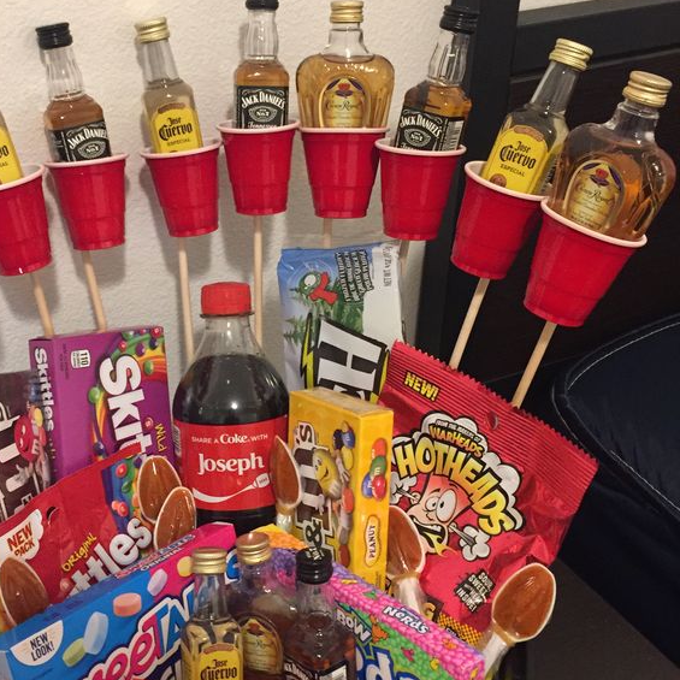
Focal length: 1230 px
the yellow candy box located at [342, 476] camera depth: 0.774 m
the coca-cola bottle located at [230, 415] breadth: 0.074 m
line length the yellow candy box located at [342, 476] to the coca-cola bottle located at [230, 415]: 0.089 m
